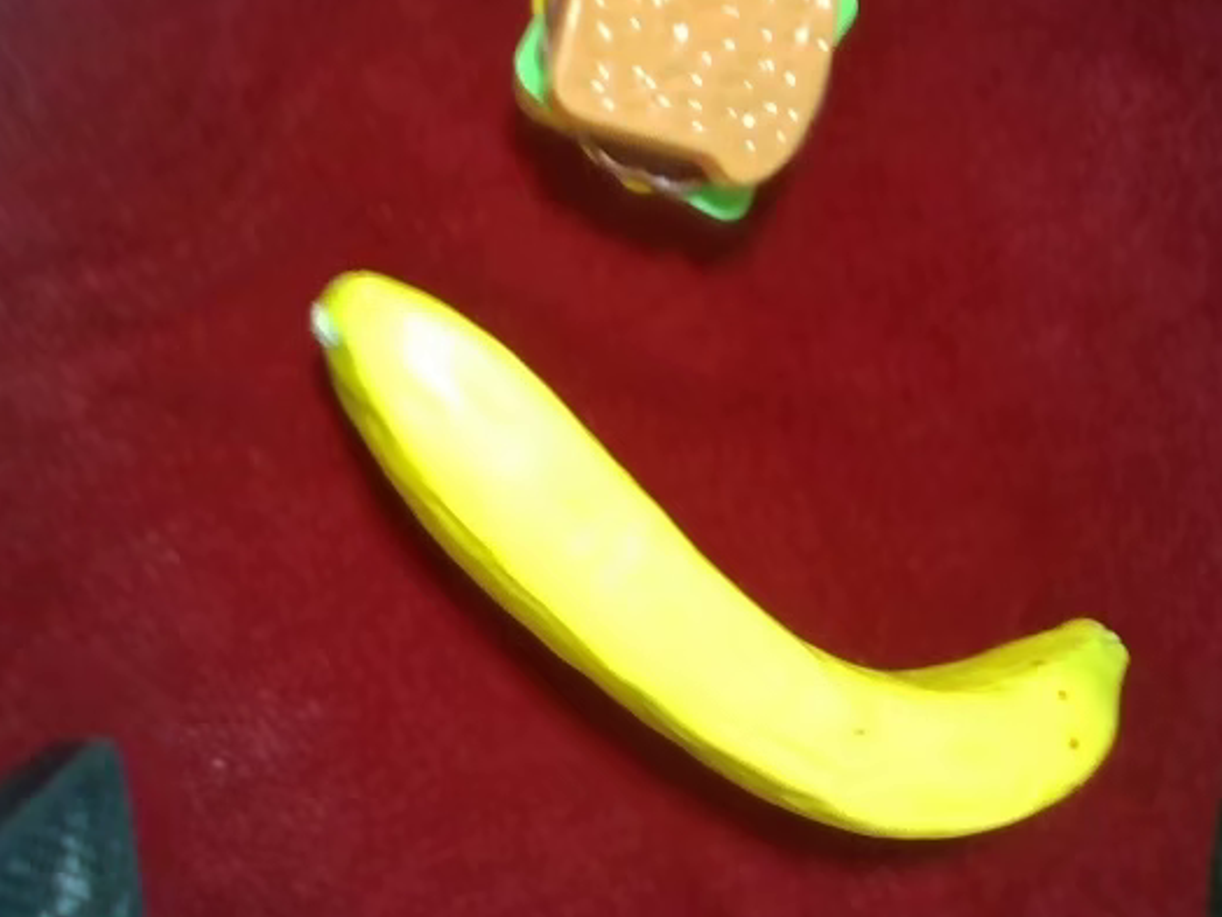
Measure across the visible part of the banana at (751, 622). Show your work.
Real size ≈ 16.4 cm
Edges: (358, 430), (1081, 784)
Apparent size = √((1081 − 358)² + (784 − 430)²) = 805 px
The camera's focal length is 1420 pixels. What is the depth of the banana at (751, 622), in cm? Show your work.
Distance = focal length × real size ÷ apparent size = 1420 × 16.4 ÷ 805 = 28.9 cm
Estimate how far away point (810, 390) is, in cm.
30.2
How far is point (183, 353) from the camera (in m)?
0.26
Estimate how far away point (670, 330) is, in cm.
29.1
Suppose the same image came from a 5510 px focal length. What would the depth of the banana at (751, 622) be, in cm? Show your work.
Distance = focal length × real size ÷ apparent size = 5510 × 16.4 ÷ 805 = 112.3 cm
